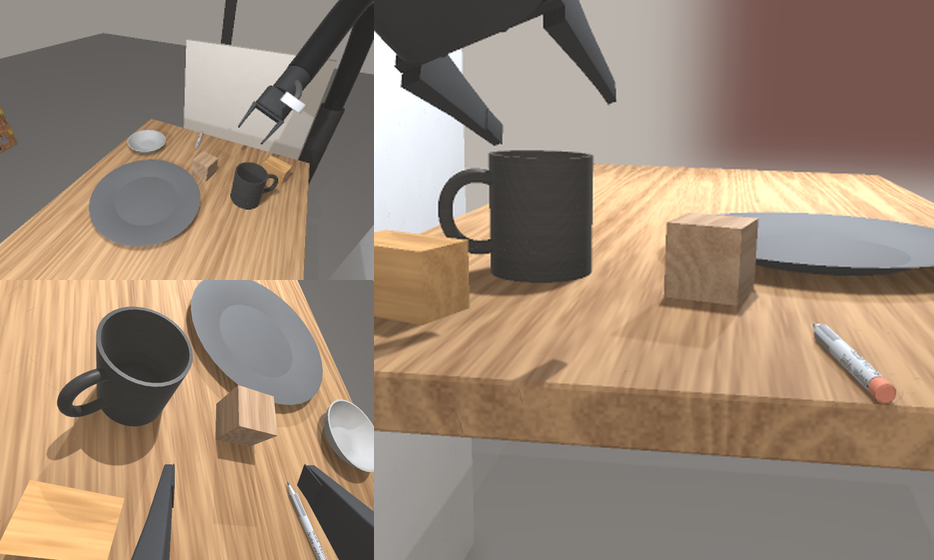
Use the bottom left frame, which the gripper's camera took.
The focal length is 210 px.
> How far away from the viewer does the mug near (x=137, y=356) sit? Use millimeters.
About 222 mm.
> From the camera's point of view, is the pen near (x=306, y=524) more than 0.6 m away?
Nope.
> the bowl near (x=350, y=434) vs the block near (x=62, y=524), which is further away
The bowl.
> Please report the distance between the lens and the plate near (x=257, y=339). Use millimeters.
About 350 mm.
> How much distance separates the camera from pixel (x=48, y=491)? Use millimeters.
About 138 mm.
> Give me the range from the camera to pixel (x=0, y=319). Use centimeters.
About 20.7 cm.
